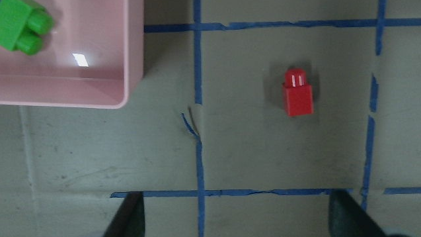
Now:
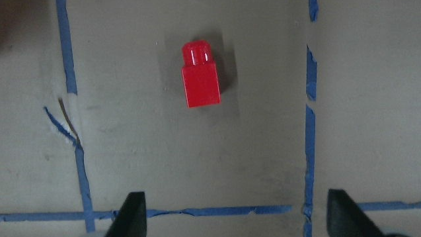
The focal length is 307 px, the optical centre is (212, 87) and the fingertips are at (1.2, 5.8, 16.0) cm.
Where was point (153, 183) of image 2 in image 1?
[251, 170]
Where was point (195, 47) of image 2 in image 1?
[296, 74]
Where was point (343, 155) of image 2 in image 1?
[393, 152]
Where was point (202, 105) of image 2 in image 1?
[299, 115]
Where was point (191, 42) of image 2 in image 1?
[291, 69]
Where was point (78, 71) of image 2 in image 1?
[204, 88]
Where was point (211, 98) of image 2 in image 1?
[306, 110]
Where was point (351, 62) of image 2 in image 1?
[404, 85]
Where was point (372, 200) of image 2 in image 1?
[413, 185]
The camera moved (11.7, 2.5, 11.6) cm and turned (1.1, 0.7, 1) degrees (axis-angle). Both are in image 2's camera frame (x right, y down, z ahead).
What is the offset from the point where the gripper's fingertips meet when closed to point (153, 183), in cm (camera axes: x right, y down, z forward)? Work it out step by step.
Same point in image 1: (251, 170)
Lens distortion: small
Corrected for the turn = (251, 170) rotated by (-1.1, -0.7, -1) degrees = (249, 176)
Disparity in x = 249 - 153 = 96 px
Pixels from centre = 249 - 212 = 37 px
Depth = (focal length · move right - pixels from centre · move ahead) / disparity = (307 · 11.7 - 37 · 11.6) / 96 = (3591.9 - 429.2) / 96 = 3162.7 / 96 = 32.9 cm
Right of the camera = (x - centre x) · depth / focal length = (153 - 212) · 32.9 / 307 = -6.3 cm
Down from the camera = (y - centre y) · depth / focal length = (183 - 87) · 32.9 / 307 = 10.3 cm
From the fingertips = (right, down, depth) - fingertips = (-6.3, 10.3, 32.9) - (1.2, 5.8, 16.0) = (-7.5, 4.5, 16.9) cm
Is that point where the fingertips would close? no
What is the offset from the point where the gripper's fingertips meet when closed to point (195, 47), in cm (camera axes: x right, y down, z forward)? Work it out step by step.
Same point in image 1: (296, 74)
Lens distortion: small
Corrected for the turn = (296, 74) rotated by (-1.1, -0.7, -1) degrees = (292, 79)
Disparity in x = 292 - 195 = 97 px
Pixels from centre = 292 - 212 = 80 px
Depth = (focal length · move right - pixels from centre · move ahead) / disparity = (307 · 11.7 - 80 · 11.6) / 97 = (3591.9 - 928) / 97 = 2663.9 / 97 = 27.5 cm
Right of the camera = (x - centre x) · depth / focal length = (195 - 212) · 27.5 / 307 = -1.5 cm
Down from the camera = (y - centre y) · depth / focal length = (47 - 87) · 27.5 / 307 = -3.6 cm
From the fingertips = (right, down, depth) - fingertips = (-1.5, -3.6, 27.5) - (1.2, 5.8, 16.0) = (-2.7, -9.4, 11.5) cm
Is that point where the fingertips would close? no
